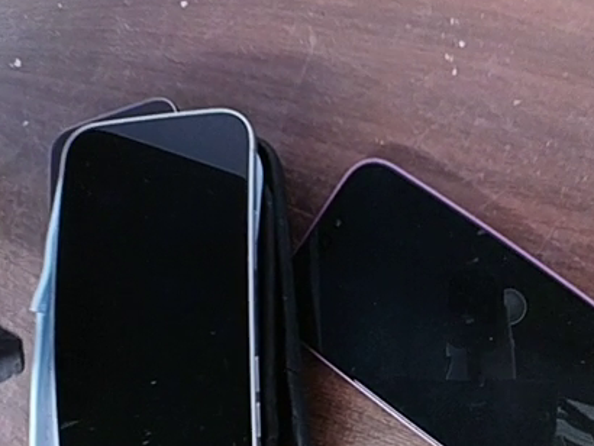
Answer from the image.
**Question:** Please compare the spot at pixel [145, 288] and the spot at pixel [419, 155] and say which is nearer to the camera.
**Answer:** Pretty sure it's the spot at pixel [145, 288].

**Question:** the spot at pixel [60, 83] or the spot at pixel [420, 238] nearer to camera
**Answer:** The spot at pixel [420, 238], by the look of it.

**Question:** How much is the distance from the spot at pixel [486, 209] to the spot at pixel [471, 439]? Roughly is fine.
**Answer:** Roughly 8 centimeters.

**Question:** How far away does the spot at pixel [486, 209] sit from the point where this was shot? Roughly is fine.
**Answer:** Approximately 17 centimeters.

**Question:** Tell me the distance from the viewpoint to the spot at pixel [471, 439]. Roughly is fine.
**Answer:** The camera is 15 centimeters from the spot at pixel [471, 439].

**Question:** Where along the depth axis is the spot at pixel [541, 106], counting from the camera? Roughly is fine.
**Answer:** Looks like 17 centimeters.

